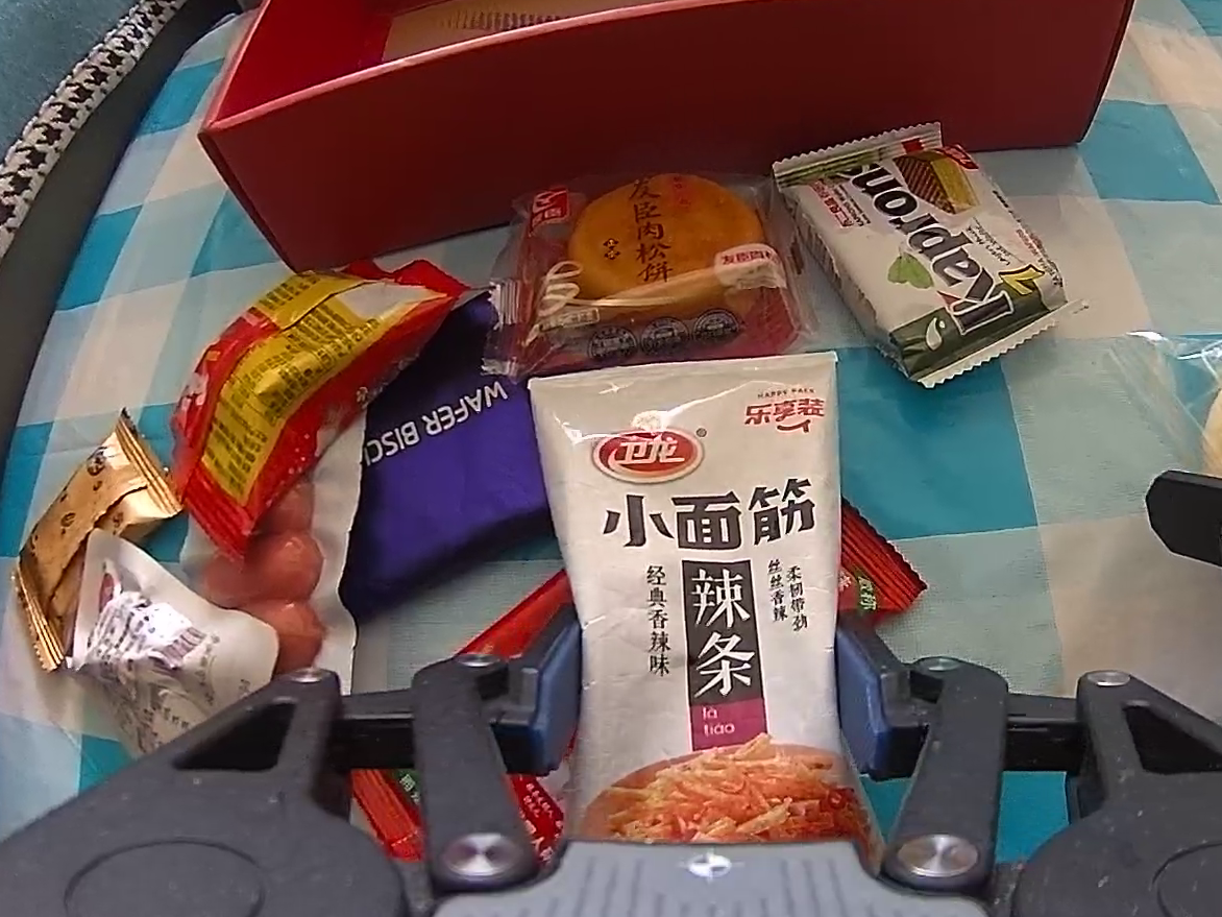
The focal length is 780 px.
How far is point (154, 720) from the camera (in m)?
0.15
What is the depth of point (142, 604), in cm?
16.1
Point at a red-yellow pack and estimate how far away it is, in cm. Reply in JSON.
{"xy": [315, 347], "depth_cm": 17.4}
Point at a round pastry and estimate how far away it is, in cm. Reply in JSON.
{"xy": [645, 244], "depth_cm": 19.7}
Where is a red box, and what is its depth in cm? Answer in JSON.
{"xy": [703, 61], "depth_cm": 19.1}
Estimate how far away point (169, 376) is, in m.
0.22
